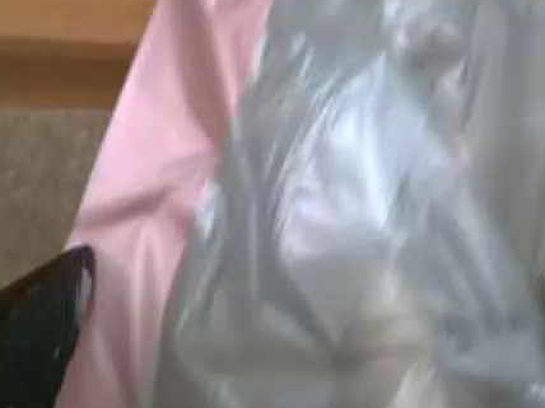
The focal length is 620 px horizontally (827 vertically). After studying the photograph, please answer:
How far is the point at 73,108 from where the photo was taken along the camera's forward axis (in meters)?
0.414

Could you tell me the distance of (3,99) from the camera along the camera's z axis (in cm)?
39.7

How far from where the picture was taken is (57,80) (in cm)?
39.2

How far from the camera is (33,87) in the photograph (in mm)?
393

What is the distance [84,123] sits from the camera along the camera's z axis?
0.415m

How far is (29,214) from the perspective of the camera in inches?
15.44

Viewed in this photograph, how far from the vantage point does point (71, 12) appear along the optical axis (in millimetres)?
377

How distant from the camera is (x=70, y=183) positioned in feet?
1.322
